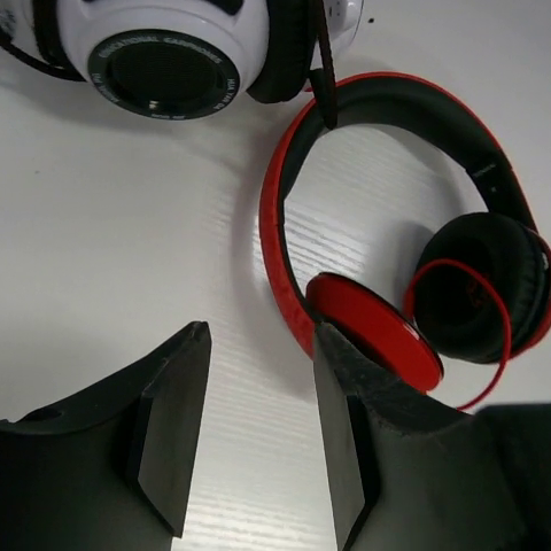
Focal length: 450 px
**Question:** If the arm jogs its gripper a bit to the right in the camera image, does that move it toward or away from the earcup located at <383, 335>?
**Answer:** Toward

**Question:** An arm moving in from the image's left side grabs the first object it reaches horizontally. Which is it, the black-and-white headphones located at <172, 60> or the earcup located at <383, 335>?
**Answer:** The black-and-white headphones

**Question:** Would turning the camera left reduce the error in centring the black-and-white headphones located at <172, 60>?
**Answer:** Yes

